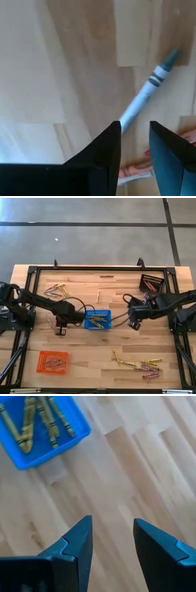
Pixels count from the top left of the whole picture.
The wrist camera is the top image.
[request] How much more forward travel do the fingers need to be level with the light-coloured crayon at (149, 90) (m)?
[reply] 0.014
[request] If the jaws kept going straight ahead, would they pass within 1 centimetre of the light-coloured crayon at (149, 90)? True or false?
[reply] False.
